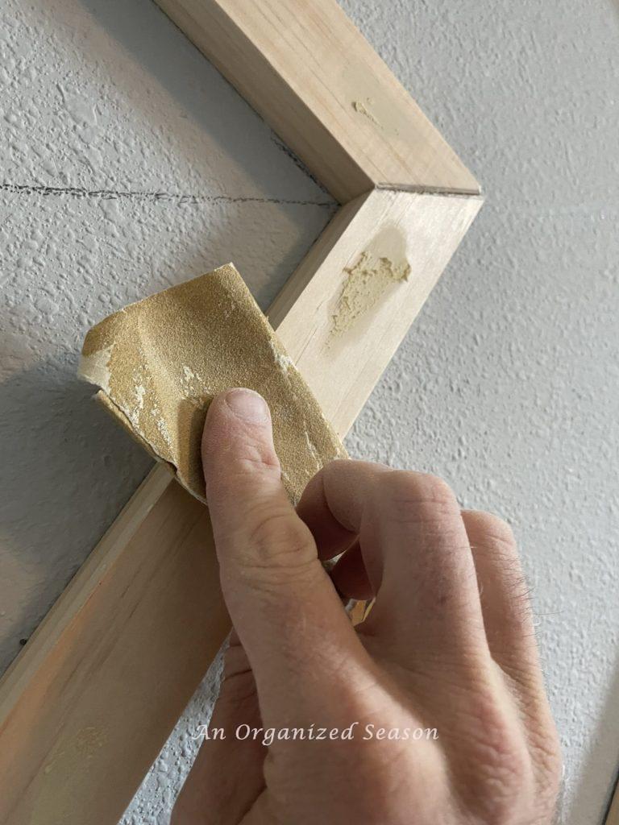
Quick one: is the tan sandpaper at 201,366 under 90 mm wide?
Yes
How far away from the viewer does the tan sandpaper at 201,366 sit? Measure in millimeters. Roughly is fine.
229
